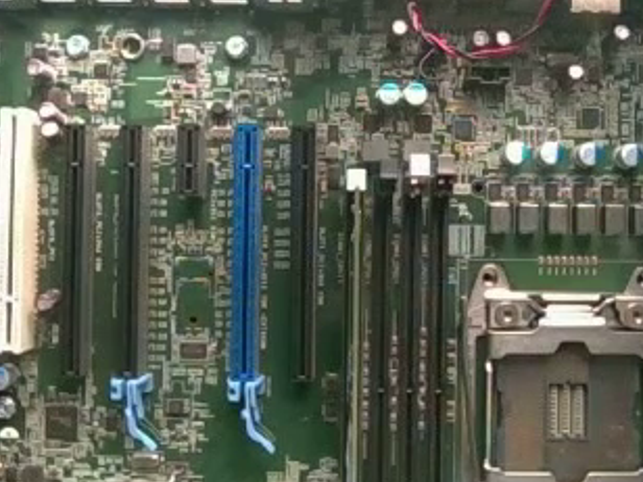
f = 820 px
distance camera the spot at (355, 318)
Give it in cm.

I'd say 29.7 centimetres.

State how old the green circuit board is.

I can't tell the circuit board's age from the photo.

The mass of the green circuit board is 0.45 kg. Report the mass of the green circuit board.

0.45 kg

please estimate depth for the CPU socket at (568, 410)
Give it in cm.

About 29.7 centimetres.

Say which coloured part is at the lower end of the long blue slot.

A light blue clip

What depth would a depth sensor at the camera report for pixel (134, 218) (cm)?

Pixel (134, 218) sits about 29.4 centimetres away.

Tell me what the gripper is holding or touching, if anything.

No gripper is visible in the photo, and nothing is seen being held or touched.

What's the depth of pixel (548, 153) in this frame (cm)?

Roughly 29.0 centimetres from the viewpoint.

